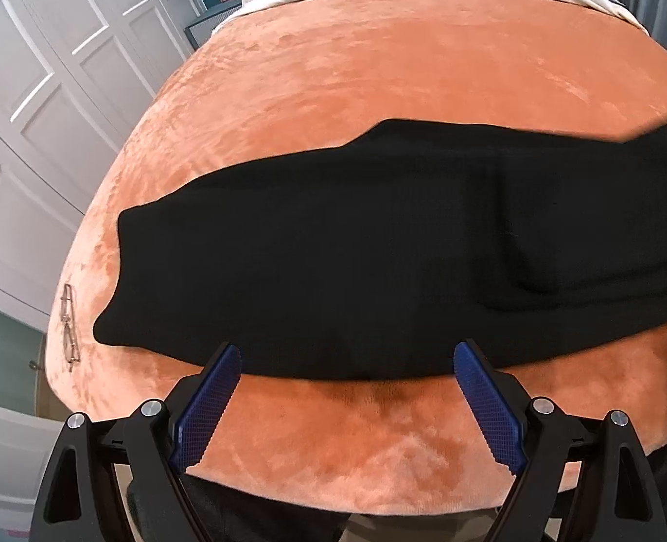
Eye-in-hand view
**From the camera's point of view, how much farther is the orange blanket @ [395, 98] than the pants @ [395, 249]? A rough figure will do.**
about 0.11 meters

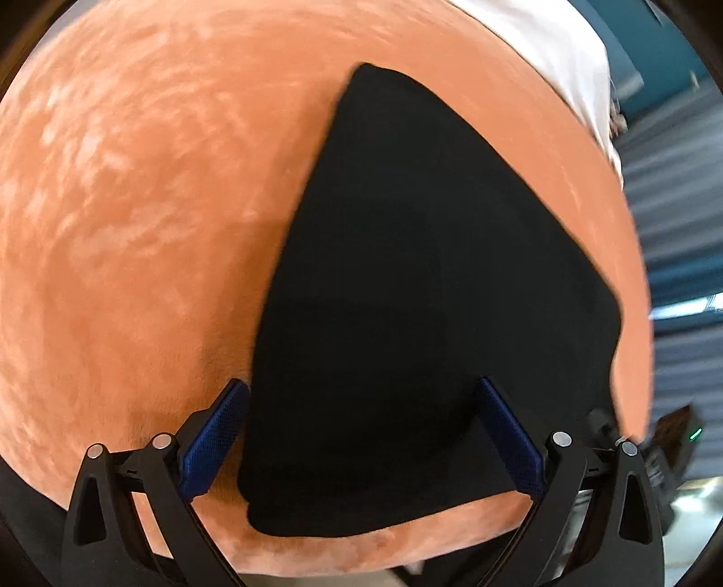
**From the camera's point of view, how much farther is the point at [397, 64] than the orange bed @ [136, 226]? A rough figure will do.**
about 0.11 meters

